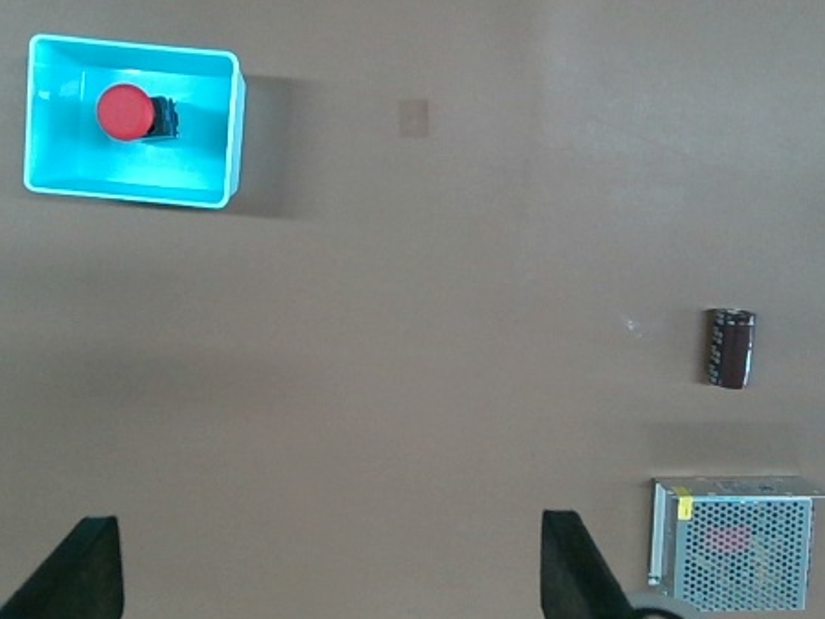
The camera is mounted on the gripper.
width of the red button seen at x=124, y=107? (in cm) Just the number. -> 3.7
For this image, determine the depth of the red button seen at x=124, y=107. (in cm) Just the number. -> 48.1
